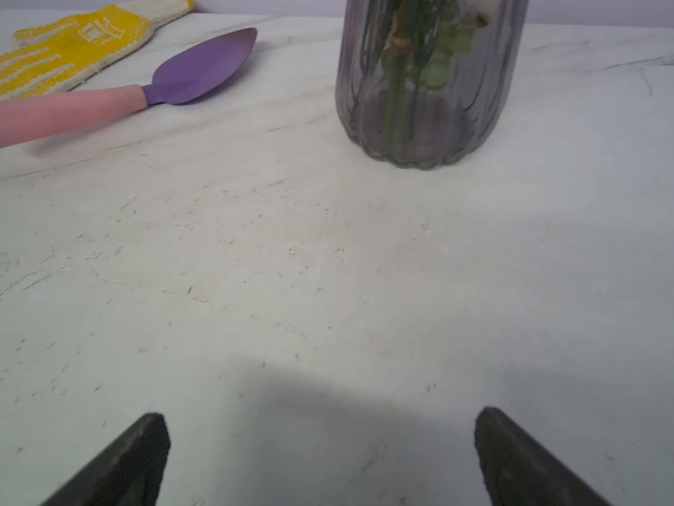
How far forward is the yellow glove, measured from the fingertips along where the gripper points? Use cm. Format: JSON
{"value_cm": 30.6}
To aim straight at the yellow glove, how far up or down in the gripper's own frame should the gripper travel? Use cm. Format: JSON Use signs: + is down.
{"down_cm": -10.1}
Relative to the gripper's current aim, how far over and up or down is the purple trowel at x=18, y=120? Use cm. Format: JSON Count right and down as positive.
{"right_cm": -19.3, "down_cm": -5.8}
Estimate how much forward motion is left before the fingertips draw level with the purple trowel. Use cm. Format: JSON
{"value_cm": 15.6}
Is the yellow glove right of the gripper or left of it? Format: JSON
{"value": "left"}
